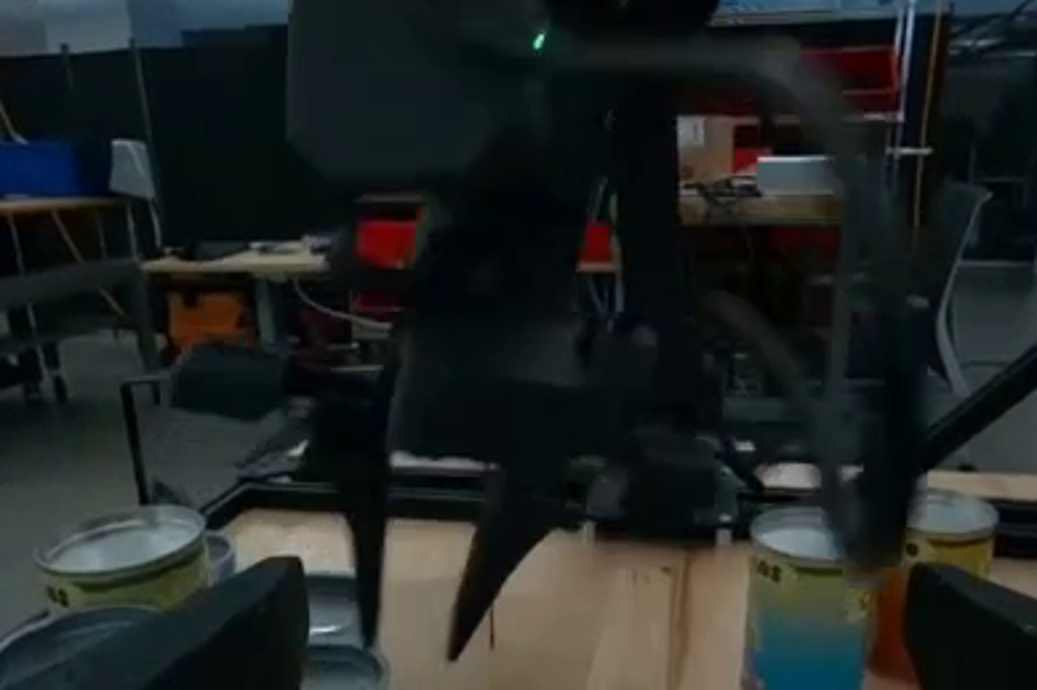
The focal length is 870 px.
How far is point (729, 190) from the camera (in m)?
2.425
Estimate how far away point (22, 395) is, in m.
4.097
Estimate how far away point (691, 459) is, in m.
0.303
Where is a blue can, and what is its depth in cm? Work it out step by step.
Position in the image: (806, 600)
Edge pixels: (746, 609), (869, 617)
Span in the image = √((869 − 746)² + (617 − 609)²) = 123 px
Actual span ≈ 6.3 cm
Depth = focal length × actual span ÷ span in the image = 870 × 6.3 ÷ 123 = 44.6 cm
